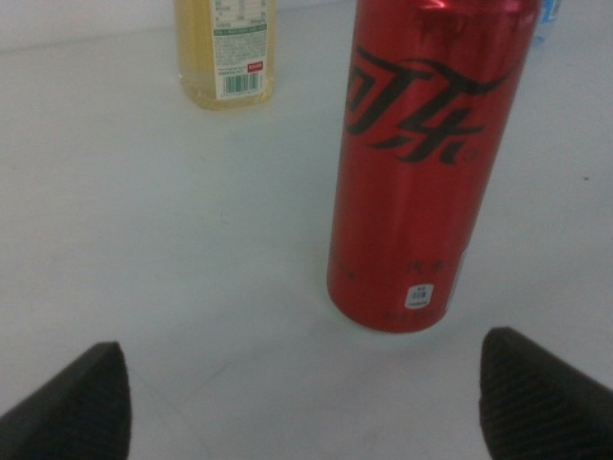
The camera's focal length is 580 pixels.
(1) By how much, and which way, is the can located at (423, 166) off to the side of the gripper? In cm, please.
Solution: 4.1cm to the right
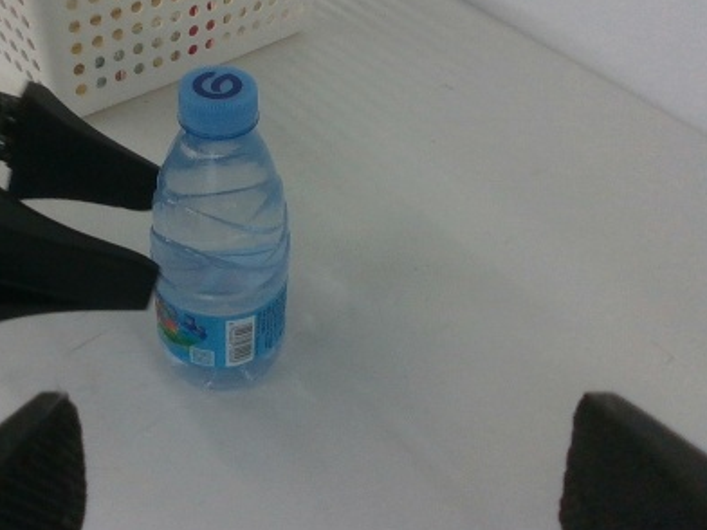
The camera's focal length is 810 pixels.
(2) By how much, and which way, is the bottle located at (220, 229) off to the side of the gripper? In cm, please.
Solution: 3.4cm to the left
